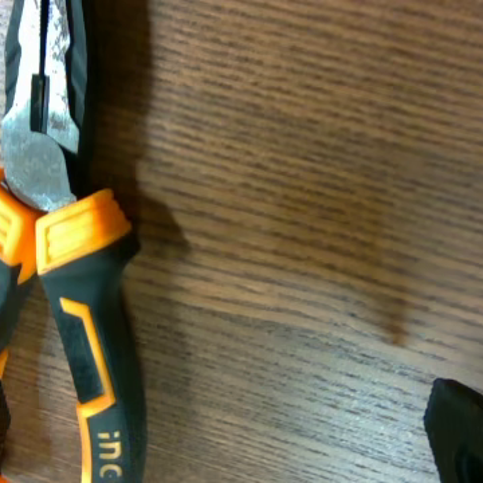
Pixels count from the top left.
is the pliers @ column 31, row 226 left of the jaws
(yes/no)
yes

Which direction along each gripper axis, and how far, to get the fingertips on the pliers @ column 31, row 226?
left by 1.6 in / up by 1.4 in / forward by 0.5 in

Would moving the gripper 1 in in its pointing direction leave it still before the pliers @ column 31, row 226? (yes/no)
no

